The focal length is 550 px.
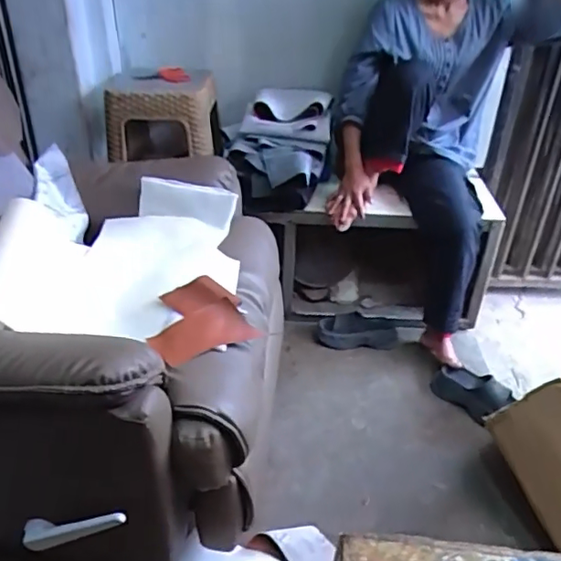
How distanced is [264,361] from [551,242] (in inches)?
62.61

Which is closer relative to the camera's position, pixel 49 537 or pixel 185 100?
pixel 49 537

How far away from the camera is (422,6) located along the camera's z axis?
5.463ft

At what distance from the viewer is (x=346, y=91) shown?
153.4cm

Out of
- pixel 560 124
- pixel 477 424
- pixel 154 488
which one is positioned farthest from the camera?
pixel 560 124

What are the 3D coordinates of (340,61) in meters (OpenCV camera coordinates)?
(0.241, -0.882, 2.231)

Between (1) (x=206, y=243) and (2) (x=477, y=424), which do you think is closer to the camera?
(1) (x=206, y=243)

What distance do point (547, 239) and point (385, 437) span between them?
48.47 inches

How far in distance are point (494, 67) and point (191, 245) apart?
1.18 m

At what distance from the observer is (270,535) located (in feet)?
3.67

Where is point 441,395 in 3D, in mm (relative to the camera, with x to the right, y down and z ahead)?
(432, 307, 1481)

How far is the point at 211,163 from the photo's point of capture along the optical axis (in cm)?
130.8

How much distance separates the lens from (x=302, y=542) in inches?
44.37

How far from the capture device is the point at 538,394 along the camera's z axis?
3.683 ft

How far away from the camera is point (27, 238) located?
1.01 metres

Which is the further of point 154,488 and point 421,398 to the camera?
point 421,398

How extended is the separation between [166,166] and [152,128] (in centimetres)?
36.3

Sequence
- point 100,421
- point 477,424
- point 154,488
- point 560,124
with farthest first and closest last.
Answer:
point 560,124
point 477,424
point 154,488
point 100,421

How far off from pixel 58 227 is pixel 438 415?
1.03 m

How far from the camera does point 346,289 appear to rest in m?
1.78

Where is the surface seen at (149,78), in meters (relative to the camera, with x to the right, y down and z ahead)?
(-0.337, -0.519, 1.420)

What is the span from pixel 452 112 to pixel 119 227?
119.8 centimetres

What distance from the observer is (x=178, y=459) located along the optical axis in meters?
0.86
